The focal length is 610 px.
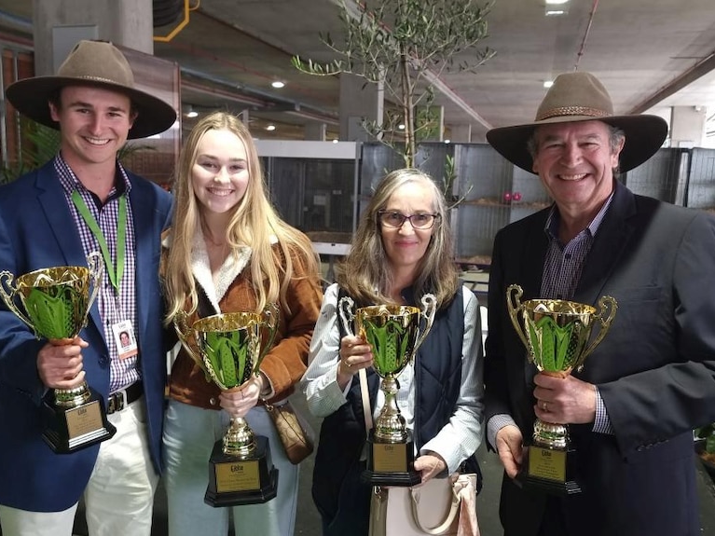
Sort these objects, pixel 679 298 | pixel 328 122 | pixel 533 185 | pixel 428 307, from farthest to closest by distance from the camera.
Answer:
pixel 328 122
pixel 533 185
pixel 428 307
pixel 679 298

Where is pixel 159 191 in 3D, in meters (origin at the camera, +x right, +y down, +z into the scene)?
(-0.58, -0.22, 1.79)

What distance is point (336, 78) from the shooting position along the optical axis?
1260 centimetres

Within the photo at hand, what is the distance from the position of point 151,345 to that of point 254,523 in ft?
1.84

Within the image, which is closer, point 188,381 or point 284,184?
point 188,381

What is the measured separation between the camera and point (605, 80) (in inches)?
466

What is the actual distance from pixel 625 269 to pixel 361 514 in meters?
0.89

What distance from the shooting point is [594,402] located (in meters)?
1.29

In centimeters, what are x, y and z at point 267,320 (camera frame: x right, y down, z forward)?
(-23, 13, 153)

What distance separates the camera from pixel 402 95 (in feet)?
9.61

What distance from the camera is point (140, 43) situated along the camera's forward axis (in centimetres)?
399

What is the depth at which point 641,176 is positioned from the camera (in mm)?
6274

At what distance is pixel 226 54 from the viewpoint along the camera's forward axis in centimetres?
1010

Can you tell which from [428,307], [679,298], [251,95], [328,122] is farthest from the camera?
[328,122]

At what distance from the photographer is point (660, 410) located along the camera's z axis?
1.27m

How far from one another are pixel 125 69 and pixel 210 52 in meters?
9.06

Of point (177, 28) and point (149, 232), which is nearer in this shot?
point (149, 232)

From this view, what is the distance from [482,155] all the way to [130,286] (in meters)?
5.32

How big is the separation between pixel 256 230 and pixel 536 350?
791 mm

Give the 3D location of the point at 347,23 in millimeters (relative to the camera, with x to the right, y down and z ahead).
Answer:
(-46, -1090, 2742)

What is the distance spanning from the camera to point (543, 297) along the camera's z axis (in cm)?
149

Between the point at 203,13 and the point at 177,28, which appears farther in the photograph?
the point at 203,13

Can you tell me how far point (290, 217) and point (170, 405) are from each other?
17.3ft
